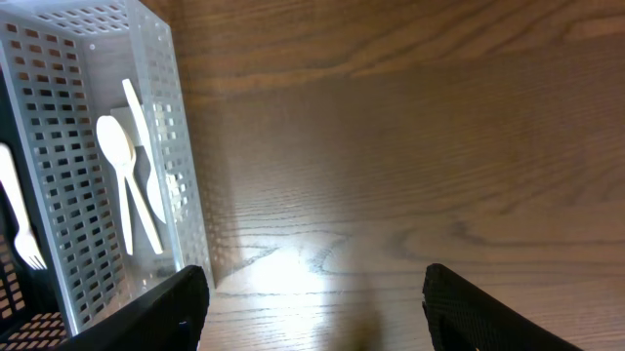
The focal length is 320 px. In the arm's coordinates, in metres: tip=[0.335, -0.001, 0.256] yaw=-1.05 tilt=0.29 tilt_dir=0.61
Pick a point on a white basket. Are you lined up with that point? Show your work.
White basket: at (81, 44)
Spot straight below the gripper: (316, 171)
Gap right in the image ≈ -0.258 m
Gap up in the image ≈ 0.139 m
Image right, in the arm's axes = (cos(yaw), sin(yaw)) = (cos(-1.05), sin(-1.05)) = (0.498, -0.867)
Image up, in the arm's axes = (-sin(yaw), cos(yaw)) = (0.867, 0.498)
Move = gap right × image right + gap up × image up = -0.258 × (0.498, -0.867) + 0.139 × (0.867, 0.498) = (-0.008, 0.293) m
New position = tip + move = (0.335, -0.001) + (-0.008, 0.293) = (0.327, 0.292) m
Length of the move = √((-0.008)² + 0.293²) = 0.293 m
Lined up (within 0.02 m)? 0.293 ≥ 0.02, so no
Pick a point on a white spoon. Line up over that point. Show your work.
White spoon: at (115, 145)
Spot straight below the gripper: (316, 171)
Gap right in the image ≈ -0.220 m
Gap up in the image ≈ 0.028 m
Image right, in the arm's axes = (cos(yaw), sin(yaw)) = (cos(-1.05), sin(-1.05)) = (0.498, -0.867)
Image up, in the arm's axes = (-sin(yaw), cos(yaw)) = (0.867, 0.498)
Move = gap right × image right + gap up × image up = -0.220 × (0.498, -0.867) + 0.028 × (0.867, 0.498) = (-0.085, 0.205) m
New position = tip + move = (0.335, -0.001) + (-0.085, 0.205) = (0.250, 0.204) m
Length of the move = √((-0.085)² + 0.205²) = 0.222 m
Already lined up (within 0.02 m)? 0.222 ≥ 0.02, so no
